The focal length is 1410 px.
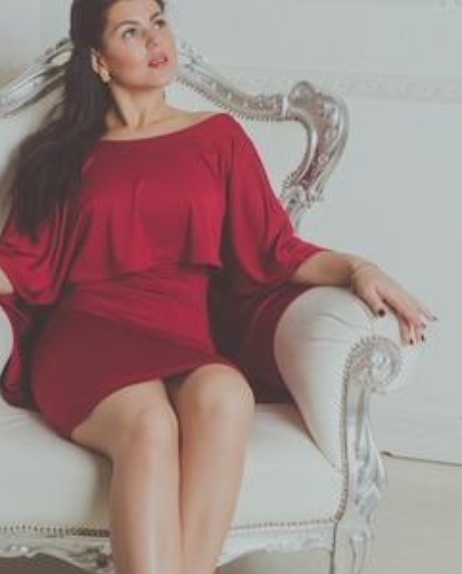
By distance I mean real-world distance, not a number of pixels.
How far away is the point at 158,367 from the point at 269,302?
32 centimetres

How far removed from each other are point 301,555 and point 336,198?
0.89 m

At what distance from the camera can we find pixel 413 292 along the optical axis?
3350 mm

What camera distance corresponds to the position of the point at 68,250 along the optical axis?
102 inches

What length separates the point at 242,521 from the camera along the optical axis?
2312mm

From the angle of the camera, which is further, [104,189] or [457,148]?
[457,148]

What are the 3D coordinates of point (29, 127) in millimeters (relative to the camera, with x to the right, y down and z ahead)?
(-393, -311, 2743)

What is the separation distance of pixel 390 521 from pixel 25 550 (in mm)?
1012

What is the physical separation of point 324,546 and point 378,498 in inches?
4.8

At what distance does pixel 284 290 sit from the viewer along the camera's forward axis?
2.62m

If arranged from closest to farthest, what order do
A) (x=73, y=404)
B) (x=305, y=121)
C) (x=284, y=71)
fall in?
1. (x=73, y=404)
2. (x=305, y=121)
3. (x=284, y=71)

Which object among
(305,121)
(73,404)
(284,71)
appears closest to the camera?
(73,404)

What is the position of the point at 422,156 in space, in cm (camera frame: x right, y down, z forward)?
(44, -30, 330)

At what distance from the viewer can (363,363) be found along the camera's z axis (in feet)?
7.64

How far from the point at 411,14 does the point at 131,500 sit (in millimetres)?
1537

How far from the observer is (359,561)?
2.41 m

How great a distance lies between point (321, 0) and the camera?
3286 mm

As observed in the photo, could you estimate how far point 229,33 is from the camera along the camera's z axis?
3.37 m

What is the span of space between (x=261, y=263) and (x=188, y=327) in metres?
0.19

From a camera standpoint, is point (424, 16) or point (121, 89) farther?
point (424, 16)

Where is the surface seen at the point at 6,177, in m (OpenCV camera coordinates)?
(-0.43, -0.21, 2.71)

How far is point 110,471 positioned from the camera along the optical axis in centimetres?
227
